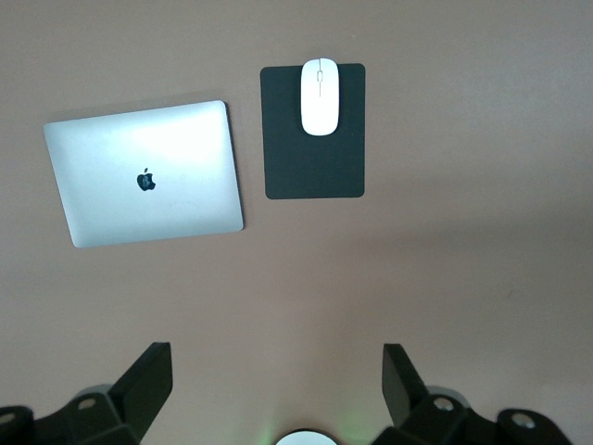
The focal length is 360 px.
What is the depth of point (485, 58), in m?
0.549
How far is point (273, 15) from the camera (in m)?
0.544
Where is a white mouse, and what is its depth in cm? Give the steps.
Location: (320, 78)
Edges: (319, 58), (319, 135)
Size in pixels = 135 - 58 = 77 px
Real size: about 11.4 cm
Distance = focal length * real size / size in pixels = 360 * 11.4 / 77 = 53.3 cm
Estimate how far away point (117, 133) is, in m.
0.582
